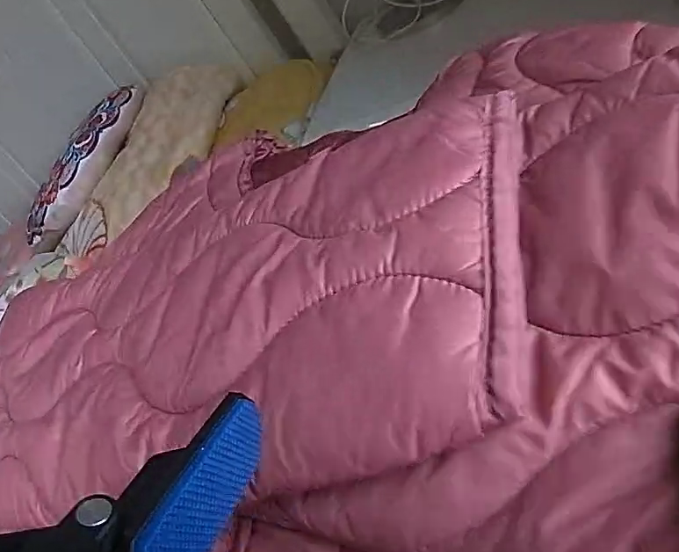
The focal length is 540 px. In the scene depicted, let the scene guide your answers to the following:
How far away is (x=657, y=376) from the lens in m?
0.097

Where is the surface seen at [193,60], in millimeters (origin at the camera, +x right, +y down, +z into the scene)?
(-316, -426, 1022)

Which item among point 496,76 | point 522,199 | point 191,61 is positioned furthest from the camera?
point 191,61

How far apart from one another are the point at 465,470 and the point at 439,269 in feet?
0.169

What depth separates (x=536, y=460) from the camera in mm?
106

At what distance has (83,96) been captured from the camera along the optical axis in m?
1.149

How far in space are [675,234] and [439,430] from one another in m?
0.070

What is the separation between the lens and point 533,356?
116mm

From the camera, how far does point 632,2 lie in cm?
50.4

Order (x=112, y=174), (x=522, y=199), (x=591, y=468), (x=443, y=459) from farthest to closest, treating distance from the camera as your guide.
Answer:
1. (x=112, y=174)
2. (x=522, y=199)
3. (x=443, y=459)
4. (x=591, y=468)

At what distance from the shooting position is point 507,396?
112mm

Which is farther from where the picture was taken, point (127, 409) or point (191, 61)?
point (191, 61)

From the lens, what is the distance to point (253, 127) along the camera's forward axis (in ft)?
2.830

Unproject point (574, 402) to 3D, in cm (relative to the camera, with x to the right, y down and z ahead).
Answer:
(4.9, 2.8, 10.6)

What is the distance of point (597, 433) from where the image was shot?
101 mm

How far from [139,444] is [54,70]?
1.238 m

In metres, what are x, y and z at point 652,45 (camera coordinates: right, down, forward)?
(0.130, -0.101, 0.190)

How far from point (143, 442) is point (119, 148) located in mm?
876

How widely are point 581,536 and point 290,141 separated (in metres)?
0.730

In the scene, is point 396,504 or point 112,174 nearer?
point 396,504

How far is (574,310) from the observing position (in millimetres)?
116

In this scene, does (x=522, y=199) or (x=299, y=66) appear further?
(x=299, y=66)
